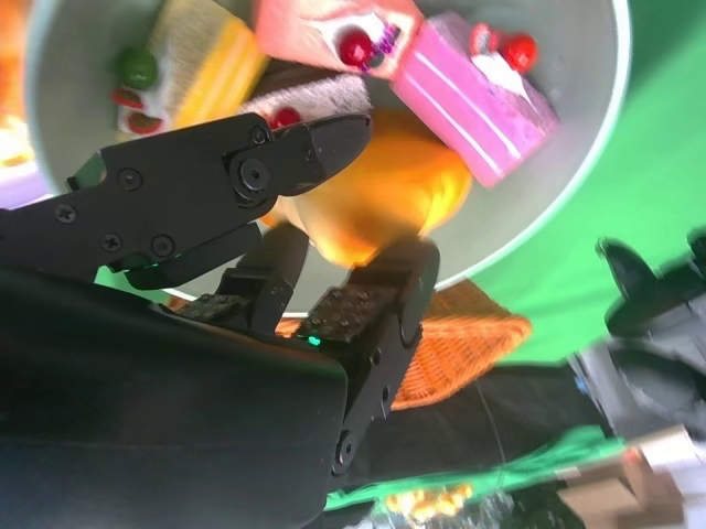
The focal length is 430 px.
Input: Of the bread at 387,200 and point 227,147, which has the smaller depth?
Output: Point 227,147
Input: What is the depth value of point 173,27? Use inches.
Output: 6.0 inches
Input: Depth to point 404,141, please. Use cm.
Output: 18.1 centimetres
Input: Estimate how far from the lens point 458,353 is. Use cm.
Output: 40.4 centimetres
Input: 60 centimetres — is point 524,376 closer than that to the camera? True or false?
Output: False
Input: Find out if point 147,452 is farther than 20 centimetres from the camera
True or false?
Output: False
